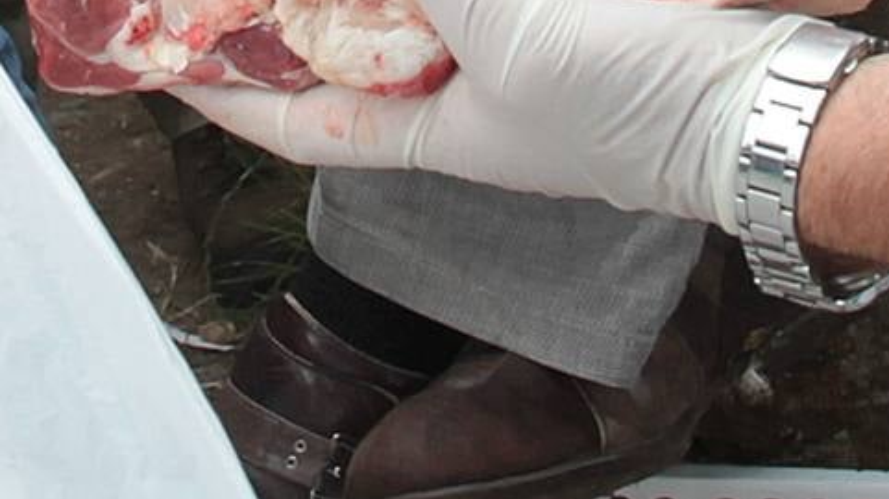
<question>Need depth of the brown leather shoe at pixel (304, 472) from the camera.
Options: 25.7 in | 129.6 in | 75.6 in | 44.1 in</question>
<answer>44.1 in</answer>
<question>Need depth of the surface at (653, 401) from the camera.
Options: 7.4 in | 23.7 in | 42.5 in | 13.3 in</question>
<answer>42.5 in</answer>
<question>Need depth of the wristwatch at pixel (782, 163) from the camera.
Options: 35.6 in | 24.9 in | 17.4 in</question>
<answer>35.6 in</answer>
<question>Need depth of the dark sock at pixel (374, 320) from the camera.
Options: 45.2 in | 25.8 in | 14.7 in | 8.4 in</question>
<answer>45.2 in</answer>
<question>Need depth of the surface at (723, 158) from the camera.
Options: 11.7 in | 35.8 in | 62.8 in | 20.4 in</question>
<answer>35.8 in</answer>
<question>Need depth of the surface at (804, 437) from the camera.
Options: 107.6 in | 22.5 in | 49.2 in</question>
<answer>49.2 in</answer>
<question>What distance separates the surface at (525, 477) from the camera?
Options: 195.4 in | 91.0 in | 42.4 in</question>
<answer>42.4 in</answer>
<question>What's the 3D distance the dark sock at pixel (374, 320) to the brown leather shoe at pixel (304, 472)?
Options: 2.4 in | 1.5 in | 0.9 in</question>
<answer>2.4 in</answer>
